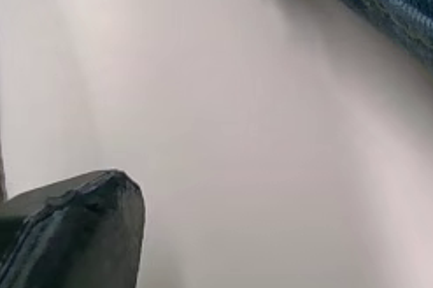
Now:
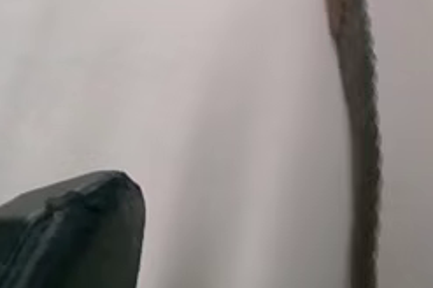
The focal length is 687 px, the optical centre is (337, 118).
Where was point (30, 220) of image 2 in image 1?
on the gripper
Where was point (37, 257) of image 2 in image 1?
on the gripper
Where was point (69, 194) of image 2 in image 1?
on the gripper
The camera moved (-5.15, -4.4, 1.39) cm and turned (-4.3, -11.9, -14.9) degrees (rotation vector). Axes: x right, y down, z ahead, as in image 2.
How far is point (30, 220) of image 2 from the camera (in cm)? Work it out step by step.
Match in image 1: it moves with the camera, so can't triangulate
Estimated depth ≈ 7.1 cm
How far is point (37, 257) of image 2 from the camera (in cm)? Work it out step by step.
Match in image 1: it moves with the camera, so can't triangulate
Estimated depth ≈ 6.7 cm
